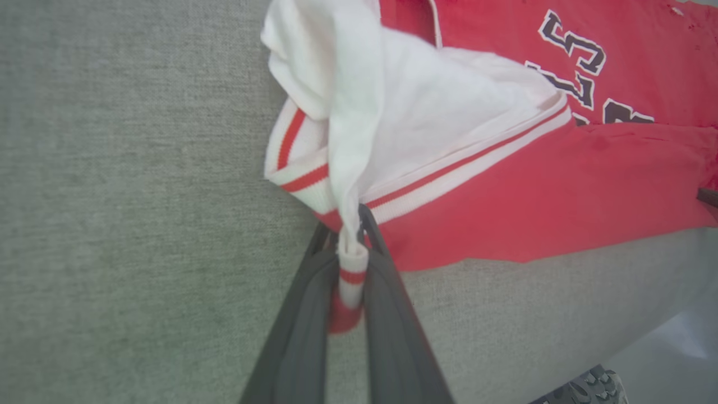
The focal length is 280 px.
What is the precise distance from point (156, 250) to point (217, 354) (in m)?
0.046

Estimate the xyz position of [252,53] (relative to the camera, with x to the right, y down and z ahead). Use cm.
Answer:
(-4.5, -5.9, 11.8)

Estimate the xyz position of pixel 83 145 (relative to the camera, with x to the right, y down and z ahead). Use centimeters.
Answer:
(-9.8, -1.7, 9.5)

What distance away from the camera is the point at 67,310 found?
90 mm

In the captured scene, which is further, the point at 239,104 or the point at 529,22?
the point at 529,22

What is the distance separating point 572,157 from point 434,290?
0.127 m

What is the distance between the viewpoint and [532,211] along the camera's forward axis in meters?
0.159

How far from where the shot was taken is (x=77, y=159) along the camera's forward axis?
0.310 ft

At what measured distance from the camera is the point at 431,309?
0.455 feet

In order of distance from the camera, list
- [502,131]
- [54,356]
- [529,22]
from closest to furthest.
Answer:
1. [54,356]
2. [502,131]
3. [529,22]

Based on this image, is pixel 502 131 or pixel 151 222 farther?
pixel 502 131

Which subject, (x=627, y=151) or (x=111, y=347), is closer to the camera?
(x=111, y=347)

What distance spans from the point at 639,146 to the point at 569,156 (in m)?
0.071

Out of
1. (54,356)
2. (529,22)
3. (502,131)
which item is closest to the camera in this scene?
(54,356)

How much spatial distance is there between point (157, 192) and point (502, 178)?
157 millimetres

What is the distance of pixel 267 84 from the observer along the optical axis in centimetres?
11.8

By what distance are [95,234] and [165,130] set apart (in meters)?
0.044

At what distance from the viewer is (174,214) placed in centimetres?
10.2

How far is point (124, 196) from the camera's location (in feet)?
0.322

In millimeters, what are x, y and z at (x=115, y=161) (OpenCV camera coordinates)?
(-87, -11, 98)

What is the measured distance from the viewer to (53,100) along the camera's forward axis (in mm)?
94

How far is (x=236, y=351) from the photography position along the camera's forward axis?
107 mm

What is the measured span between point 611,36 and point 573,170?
123mm
